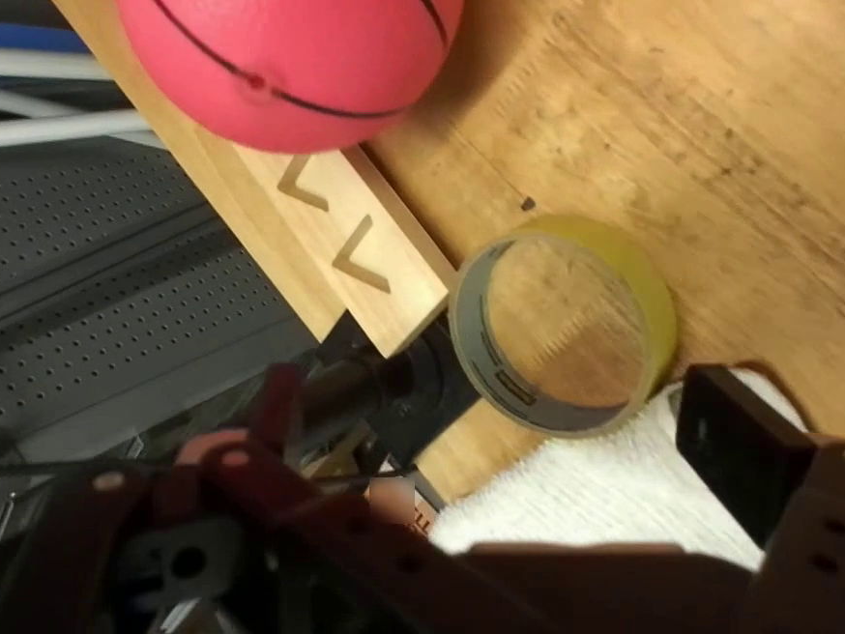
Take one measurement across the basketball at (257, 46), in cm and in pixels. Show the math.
Real span ≈ 10.2 cm
Endpoints: (131, 46), (451, 46)
Apparent span = 451 - 131 = 320 px
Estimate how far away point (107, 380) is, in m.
0.968
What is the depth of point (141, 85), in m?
0.429
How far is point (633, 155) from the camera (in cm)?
24.6
